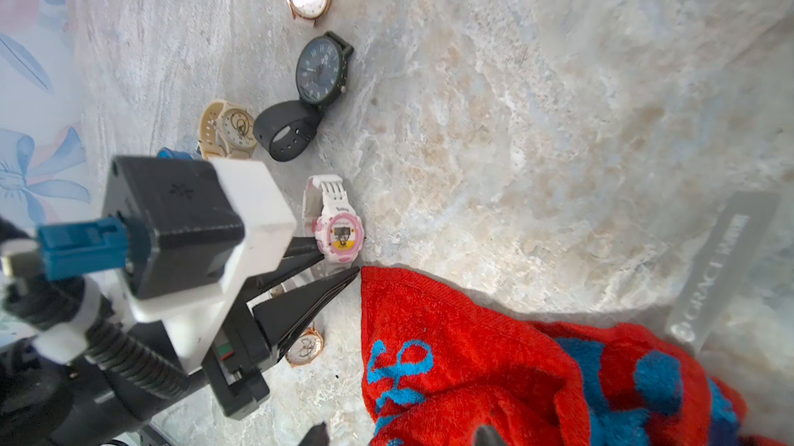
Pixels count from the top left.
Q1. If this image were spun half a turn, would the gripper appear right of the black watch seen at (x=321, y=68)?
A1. no

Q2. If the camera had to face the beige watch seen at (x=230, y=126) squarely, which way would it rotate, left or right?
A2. left

